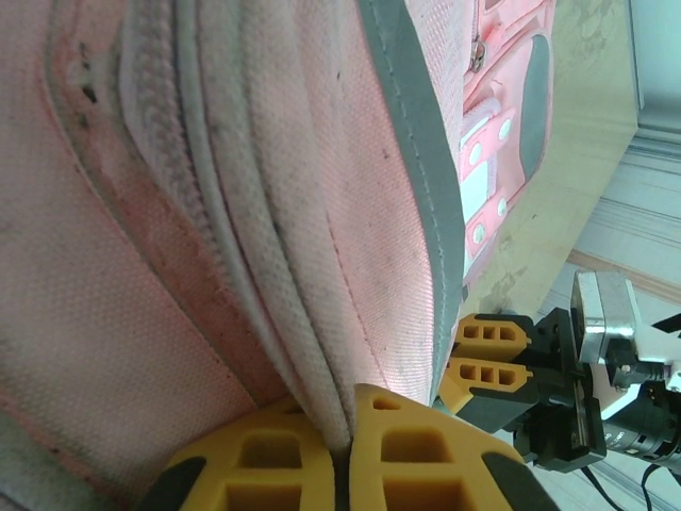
### Which is further off, the point at [635, 196] or the point at [293, 462]?
point at [635, 196]

### From the point at [599, 88], how far is the point at [293, 462] (inches)?
24.2

### From where this photo was taken, how far away is the point at [599, 88] (inches)?
20.6

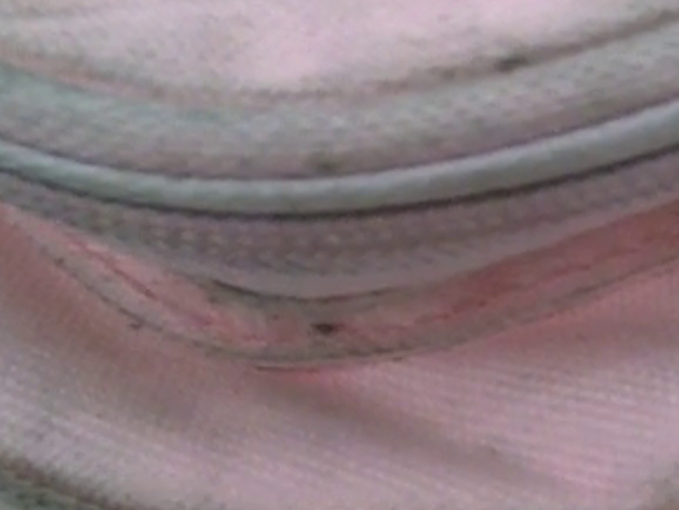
### From the point at [1, 356], how far is the point at [111, 468] (inches)?
0.4

### From where this photo was taken, how far away is the point at [461, 414] (inches)?
2.5

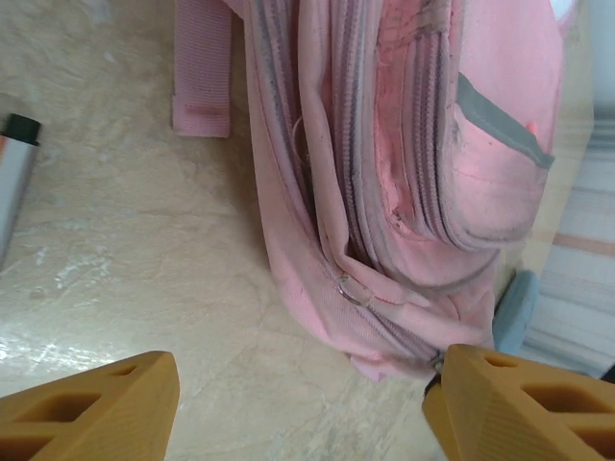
### From the point at [96, 112], how far is the point at [306, 428] (inches)?
9.1

### From where this photo was taken, how far away is the point at [28, 192] (inches)?
4.8

